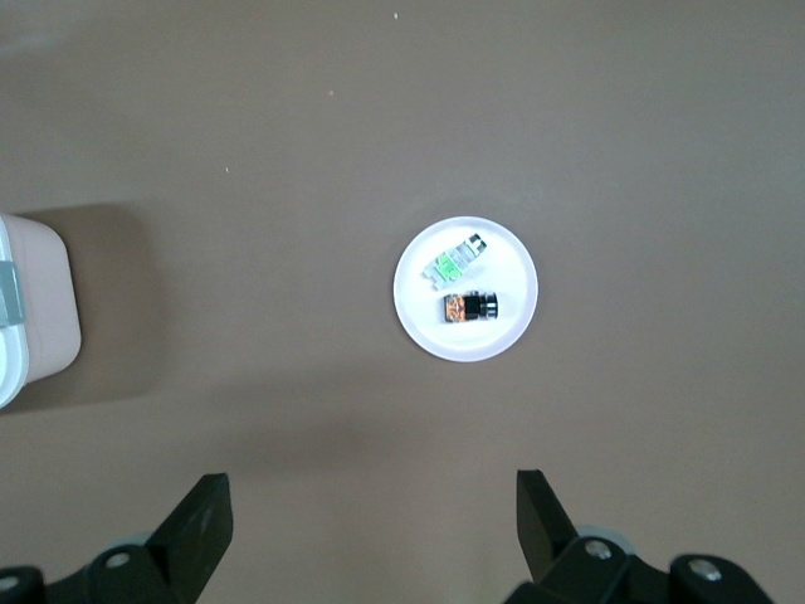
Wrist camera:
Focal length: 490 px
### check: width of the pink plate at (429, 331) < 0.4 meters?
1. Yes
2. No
1

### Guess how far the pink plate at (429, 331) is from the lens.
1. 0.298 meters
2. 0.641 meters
2

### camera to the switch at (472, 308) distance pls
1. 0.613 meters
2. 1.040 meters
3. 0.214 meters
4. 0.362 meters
1

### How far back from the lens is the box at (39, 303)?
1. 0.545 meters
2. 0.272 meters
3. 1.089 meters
1

